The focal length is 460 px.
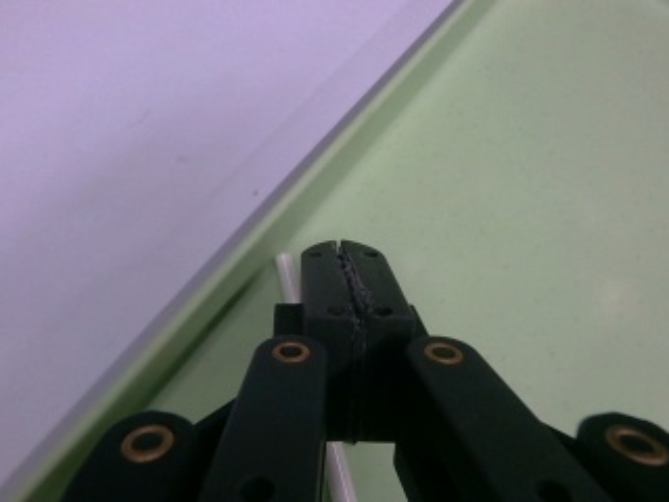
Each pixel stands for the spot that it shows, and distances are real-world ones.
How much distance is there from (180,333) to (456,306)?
0.242ft

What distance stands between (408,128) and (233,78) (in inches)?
2.35

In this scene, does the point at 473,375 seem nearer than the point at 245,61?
Yes

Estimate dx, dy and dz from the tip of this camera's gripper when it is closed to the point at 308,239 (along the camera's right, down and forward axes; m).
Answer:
(-0.008, -0.011, 0.012)

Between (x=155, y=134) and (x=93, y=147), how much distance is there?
0.018m

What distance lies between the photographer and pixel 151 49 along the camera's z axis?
0.477 ft

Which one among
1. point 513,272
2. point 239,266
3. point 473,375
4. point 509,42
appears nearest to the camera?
point 473,375

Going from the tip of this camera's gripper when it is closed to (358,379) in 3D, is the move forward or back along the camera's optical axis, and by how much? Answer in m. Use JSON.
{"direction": "back", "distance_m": 0.038}

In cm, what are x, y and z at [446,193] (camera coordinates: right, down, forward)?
(3.4, -1.8, 14.1)

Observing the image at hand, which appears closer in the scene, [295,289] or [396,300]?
[396,300]

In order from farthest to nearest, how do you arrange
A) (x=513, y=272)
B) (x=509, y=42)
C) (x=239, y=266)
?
1. (x=509, y=42)
2. (x=513, y=272)
3. (x=239, y=266)

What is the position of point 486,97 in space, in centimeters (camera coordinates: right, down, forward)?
(5.2, -5.3, 16.0)

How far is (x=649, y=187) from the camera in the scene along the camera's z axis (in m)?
0.158

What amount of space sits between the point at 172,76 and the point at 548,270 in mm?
131

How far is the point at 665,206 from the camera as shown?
15.6cm

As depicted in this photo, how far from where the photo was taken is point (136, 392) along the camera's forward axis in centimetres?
10.0

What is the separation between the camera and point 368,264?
91 mm

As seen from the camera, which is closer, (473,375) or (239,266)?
(473,375)

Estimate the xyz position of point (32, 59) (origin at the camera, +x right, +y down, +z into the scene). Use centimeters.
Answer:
(-9.5, -6.0, 13.5)

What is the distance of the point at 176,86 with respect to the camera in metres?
0.142

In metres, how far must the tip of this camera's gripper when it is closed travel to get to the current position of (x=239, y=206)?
0.038

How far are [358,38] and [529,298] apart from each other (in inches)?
4.18

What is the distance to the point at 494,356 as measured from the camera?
125 millimetres

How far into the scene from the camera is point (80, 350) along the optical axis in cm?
10.7

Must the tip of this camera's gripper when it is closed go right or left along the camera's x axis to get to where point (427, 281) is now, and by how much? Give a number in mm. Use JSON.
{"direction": "right", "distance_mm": 25}

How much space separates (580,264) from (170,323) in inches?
4.66

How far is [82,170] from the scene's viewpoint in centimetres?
12.5
